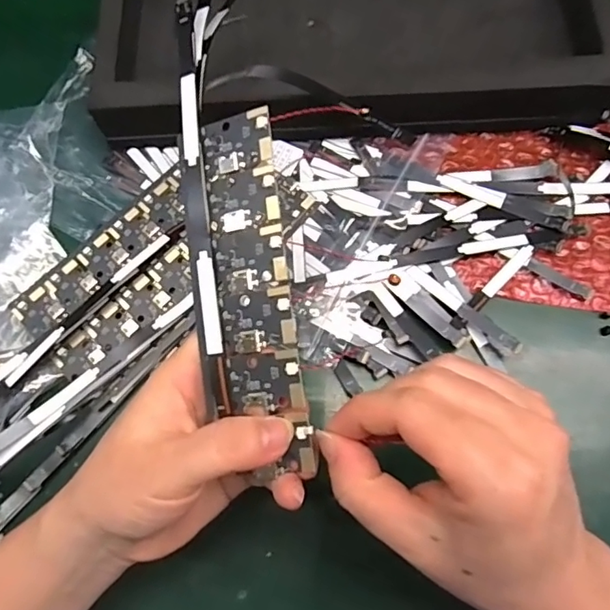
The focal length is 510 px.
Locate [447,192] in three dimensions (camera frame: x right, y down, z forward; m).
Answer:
(0.080, -0.063, 0.288)

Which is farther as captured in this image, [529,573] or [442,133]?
[442,133]

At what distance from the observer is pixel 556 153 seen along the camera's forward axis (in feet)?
0.972

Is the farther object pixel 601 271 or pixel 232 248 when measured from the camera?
pixel 601 271

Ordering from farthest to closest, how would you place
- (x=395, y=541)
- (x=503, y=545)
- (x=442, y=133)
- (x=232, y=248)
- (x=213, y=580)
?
(x=442, y=133) → (x=213, y=580) → (x=232, y=248) → (x=395, y=541) → (x=503, y=545)

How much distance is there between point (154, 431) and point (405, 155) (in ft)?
0.674

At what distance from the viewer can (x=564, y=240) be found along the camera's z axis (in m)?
0.278

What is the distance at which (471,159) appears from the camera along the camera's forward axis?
29.7 centimetres

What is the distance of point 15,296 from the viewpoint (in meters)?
0.275

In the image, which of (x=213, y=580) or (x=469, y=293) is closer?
(x=213, y=580)

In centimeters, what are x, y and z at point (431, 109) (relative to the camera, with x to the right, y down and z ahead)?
(7.3, -11.3, 29.7)

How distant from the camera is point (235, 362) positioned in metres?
0.187

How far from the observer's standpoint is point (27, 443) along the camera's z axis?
0.241 metres

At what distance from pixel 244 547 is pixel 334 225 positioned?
0.564 ft

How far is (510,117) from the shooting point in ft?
0.962

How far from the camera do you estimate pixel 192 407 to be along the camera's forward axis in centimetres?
18.7

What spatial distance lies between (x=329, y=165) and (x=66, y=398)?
0.621 ft

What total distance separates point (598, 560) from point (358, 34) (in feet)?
0.974

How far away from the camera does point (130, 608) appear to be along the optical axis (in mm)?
231

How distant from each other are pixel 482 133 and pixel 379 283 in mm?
114

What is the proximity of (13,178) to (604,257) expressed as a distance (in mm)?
333

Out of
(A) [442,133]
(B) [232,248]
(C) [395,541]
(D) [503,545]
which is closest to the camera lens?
(D) [503,545]

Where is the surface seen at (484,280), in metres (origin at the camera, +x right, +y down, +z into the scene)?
(0.096, -0.013, 0.276)
